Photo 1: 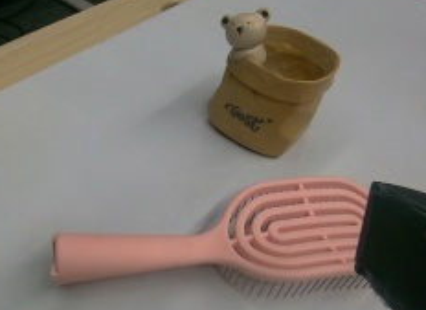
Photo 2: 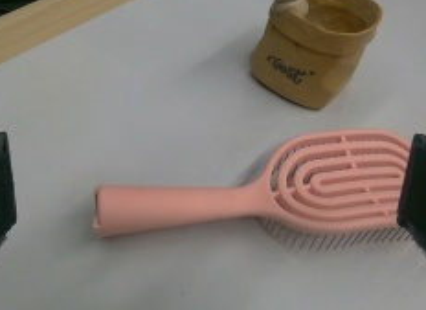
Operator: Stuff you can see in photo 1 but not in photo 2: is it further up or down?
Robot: up
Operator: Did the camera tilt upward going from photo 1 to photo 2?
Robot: no
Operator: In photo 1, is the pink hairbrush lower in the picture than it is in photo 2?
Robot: yes
